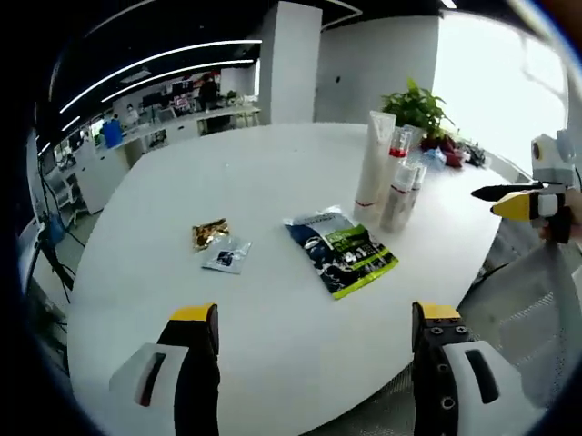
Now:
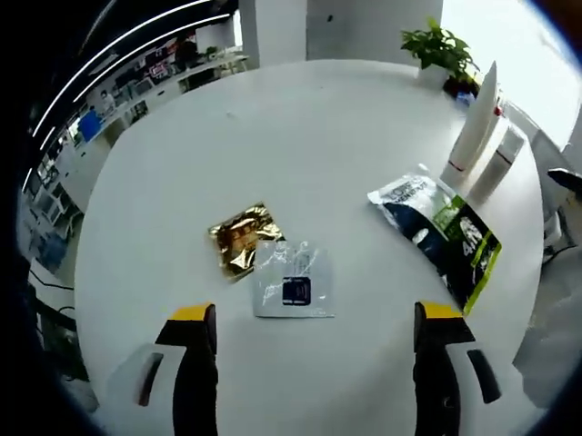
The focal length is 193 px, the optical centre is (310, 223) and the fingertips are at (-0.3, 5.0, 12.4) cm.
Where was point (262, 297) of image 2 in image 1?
[207, 259]
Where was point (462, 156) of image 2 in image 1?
[362, 193]
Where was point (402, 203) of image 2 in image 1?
[306, 225]
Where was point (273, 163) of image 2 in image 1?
[240, 198]
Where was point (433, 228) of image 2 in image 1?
[322, 241]
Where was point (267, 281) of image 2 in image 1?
[212, 252]
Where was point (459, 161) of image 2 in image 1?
[361, 197]
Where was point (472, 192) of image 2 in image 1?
[382, 224]
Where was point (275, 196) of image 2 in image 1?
[233, 215]
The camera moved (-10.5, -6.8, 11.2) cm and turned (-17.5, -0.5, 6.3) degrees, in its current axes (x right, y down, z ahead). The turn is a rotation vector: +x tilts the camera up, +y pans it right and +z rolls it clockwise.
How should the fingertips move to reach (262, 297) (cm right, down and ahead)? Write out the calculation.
Same point in image 1: (207, 259)
Lens distortion: large, but it mostly cancels out here
With the camera's turn undone = (207, 259) rotated by (17.5, 0.5, -6.3) degrees = (212, 210)
Parallax in y = 210 - 297 = -87 px
Pixels from centre = 210 - 223 = -13 px
Depth = (focal length * move down - pixels from centre * move ahead) / parallax = (193 * (-6.8) - (-13) * 11.2) / (-87) = (-1312.4 - (-145.6)) / (-87) = -1166.8 / (-87) = 13.4 cm
Right of the camera ~ -3.6 cm
Down from the camera ~ 5.5 cm
From the fingertips = (right, down, depth) - fingertips = (-3.6, 5.5, 13.4) - (-0.3, 5.0, 12.4) = (-3.3, 0.5, 1.0) cm
Is that point where the fingertips would close? maybe
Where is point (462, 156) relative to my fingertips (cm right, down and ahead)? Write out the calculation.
Same point in image 1: (362, 193)
Lens distortion: too large to triangulate
Depth ~ 16.7 cm
Right of the camera ~ 18.3 cm
Down from the camera ~ -8.0 cm
From the fingertips = (right, down, depth) - fingertips = (18.3, -8.0, 16.7) - (-0.3, 5.0, 12.4) = (18.6, -13.0, 4.3) cm
Is that point where the fingertips would close? no
